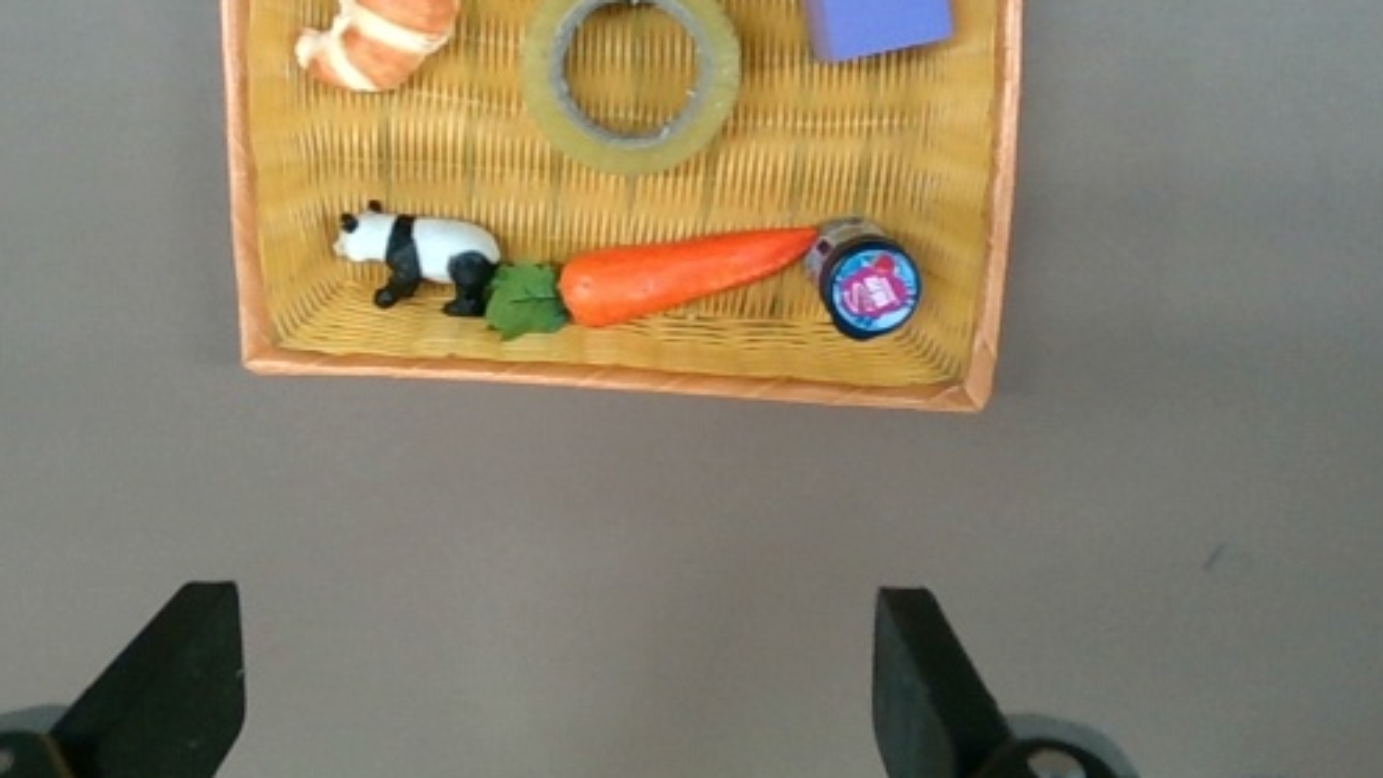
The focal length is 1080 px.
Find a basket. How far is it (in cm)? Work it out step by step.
Position in the image: (898, 137)
Edges: (228, 93), (1013, 129)
Size in pixels = √((1013 - 228)² + (129 - 93)²) = 786 px
Actual size ≈ 39.9 cm
Depth = focal length × actual size / size in pixels = 1080 × 39.9 / 786 = 54.8 cm
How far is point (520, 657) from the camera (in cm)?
65.4
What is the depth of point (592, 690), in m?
0.656
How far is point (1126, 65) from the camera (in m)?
0.595
